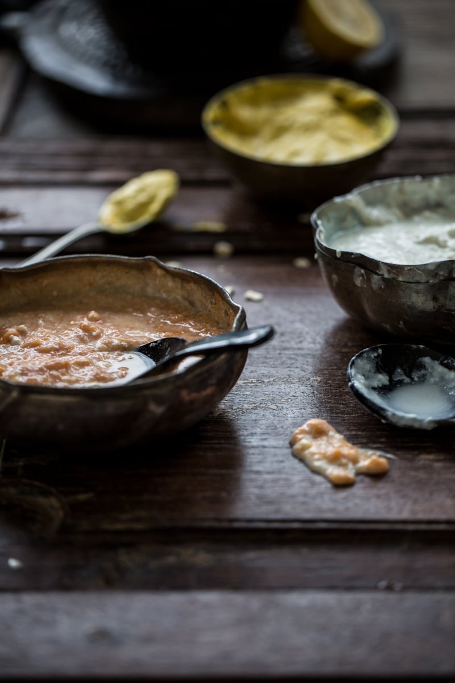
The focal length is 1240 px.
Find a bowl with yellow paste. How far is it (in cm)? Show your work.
Position in the image: (298, 134)
Opposite edges: (206, 133), (394, 136)
Span in the image = √((394 - 206)² + (136 - 133)²) = 188 px
True span ≈ 10.7 cm
Depth = focal length × true span / span in the image = 1240 × 10.7 / 188 = 70.6 cm
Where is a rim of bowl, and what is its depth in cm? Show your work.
Position in the image: (300, 78)
Opposite edges: (201, 115), (398, 122)
Span in the image = √((398 - 201)² + (122 - 115)²) = 197 px
True span ≈ 11.7 cm
Depth = focal length × true span / span in the image = 1240 × 11.7 / 197 = 73.6 cm
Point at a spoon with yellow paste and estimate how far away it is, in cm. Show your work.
Position in the image: (122, 209)
Opposite edges: (21, 264), (178, 178)
Span in the image = √((178 - 21)² + (264 - 178)²) = 179 px
True span ≈ 9.8 cm
Depth = focal length × true span / span in the image = 1240 × 9.8 / 179 = 67.9 cm
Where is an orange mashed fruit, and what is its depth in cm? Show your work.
Position in the image: (334, 453)
Opposite edges: (292, 435), (385, 473)
Span in the image = √((385 - 292)² + (473 - 435)²) = 100 px
True span ≈ 4.1 cm
Depth = focal length × true span / span in the image = 1240 × 4.1 / 100 = 50.8 cm
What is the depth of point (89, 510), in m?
0.484
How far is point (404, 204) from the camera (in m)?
0.597
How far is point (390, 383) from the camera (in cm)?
52.6
